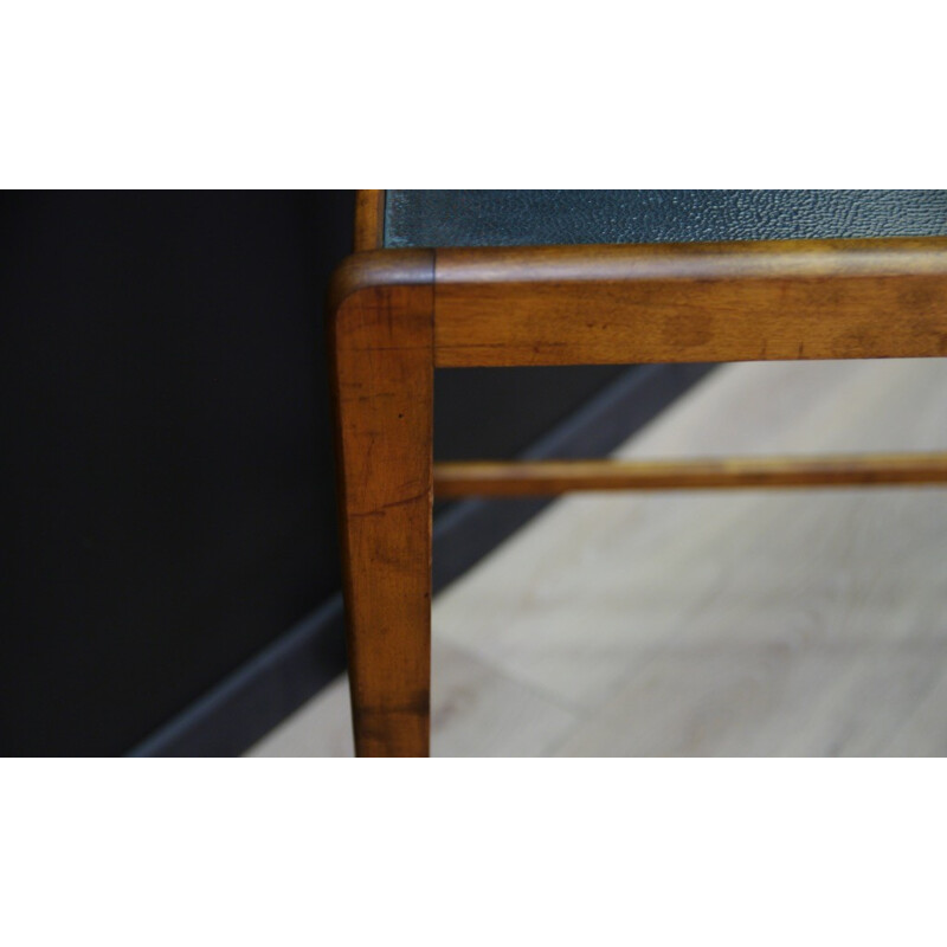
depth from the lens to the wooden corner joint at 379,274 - 34.8 inches.
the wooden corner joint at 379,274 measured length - 2.0 inches.
